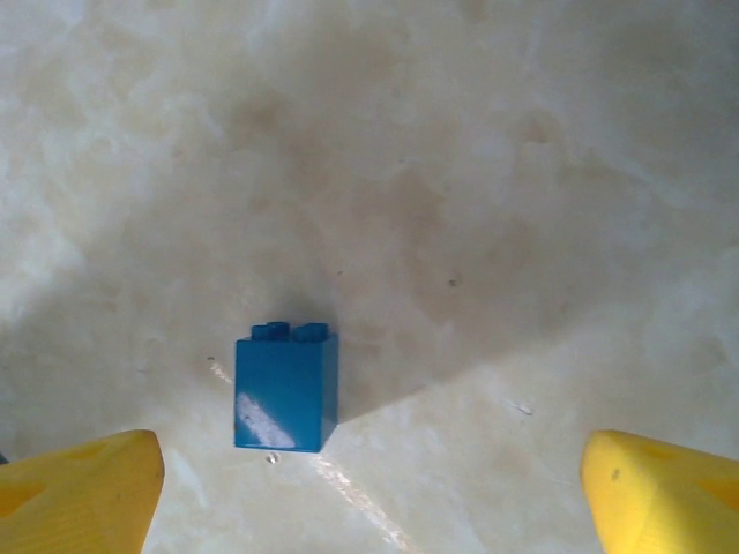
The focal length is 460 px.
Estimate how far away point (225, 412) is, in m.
0.194
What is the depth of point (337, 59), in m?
0.189
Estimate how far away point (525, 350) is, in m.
0.179
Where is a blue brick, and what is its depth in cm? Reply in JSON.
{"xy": [285, 403], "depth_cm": 16.0}
